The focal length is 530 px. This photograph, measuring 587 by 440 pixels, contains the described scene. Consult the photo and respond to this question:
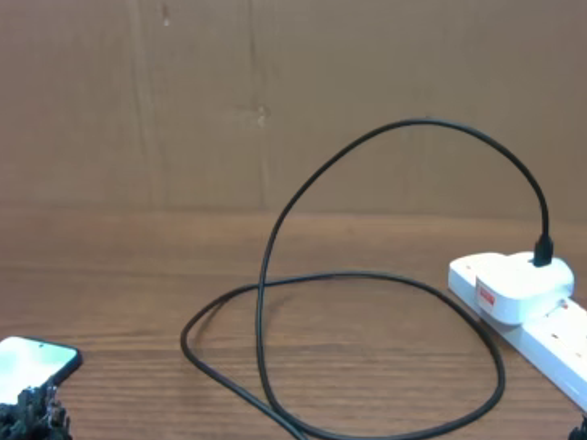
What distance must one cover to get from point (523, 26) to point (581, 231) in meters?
0.23

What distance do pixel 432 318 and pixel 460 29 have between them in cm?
30.1

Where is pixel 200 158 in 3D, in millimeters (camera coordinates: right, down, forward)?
(-111, -74, 647)

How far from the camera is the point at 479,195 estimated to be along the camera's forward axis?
595mm

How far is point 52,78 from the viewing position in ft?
2.12

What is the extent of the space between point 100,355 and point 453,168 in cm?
41.0

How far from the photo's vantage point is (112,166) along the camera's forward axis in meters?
0.68

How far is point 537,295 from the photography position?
1.186 ft

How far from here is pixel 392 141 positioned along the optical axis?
59.0cm

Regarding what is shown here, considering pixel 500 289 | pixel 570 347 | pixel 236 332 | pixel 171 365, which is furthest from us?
pixel 236 332

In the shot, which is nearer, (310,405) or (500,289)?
(310,405)

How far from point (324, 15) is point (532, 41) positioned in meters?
0.21

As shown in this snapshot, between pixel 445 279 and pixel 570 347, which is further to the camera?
pixel 445 279

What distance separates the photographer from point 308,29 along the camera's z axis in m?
0.56

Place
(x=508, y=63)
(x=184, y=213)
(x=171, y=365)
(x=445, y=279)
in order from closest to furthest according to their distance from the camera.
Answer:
(x=171, y=365), (x=445, y=279), (x=508, y=63), (x=184, y=213)

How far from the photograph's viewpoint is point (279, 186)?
64.0cm

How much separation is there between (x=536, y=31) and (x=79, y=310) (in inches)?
20.19

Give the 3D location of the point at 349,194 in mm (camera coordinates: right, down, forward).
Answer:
(68, -31, 627)

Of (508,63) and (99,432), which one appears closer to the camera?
(99,432)

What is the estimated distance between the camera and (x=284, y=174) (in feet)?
2.08

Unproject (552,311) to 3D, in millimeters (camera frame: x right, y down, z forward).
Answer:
(190, 67, 367)

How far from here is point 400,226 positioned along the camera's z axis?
0.59 m

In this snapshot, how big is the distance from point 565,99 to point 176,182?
0.46 meters
